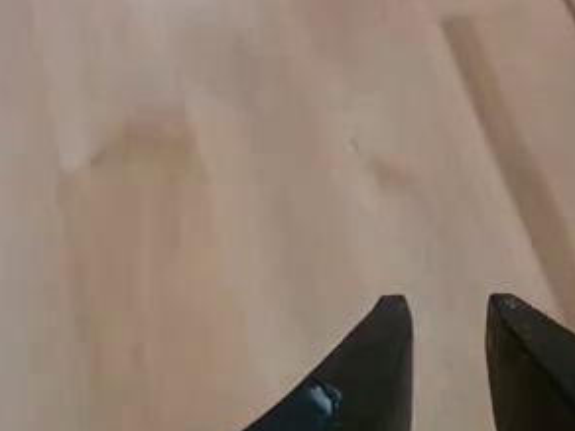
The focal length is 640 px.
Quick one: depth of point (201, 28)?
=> Maybe 0.226 metres.
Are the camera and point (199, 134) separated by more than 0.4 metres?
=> no
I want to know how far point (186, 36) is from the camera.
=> About 0.226 metres from the camera.
